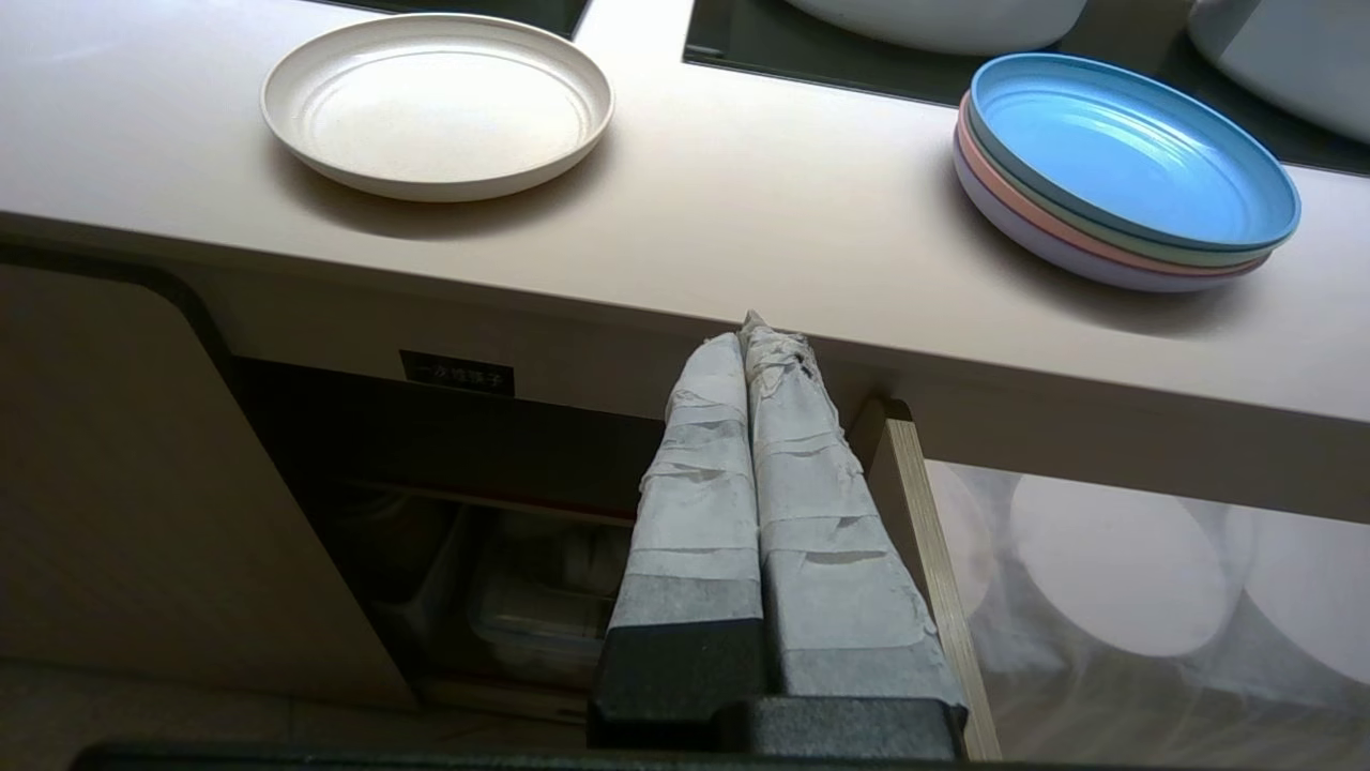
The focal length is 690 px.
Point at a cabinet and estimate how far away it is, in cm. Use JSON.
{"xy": [448, 494], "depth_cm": 72.3}
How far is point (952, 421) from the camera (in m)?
0.393
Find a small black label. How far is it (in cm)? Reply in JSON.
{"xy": [457, 373], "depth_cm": 40.9}
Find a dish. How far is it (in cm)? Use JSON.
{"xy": [436, 101], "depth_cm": 42.9}
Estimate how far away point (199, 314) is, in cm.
38.5
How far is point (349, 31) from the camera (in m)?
0.433
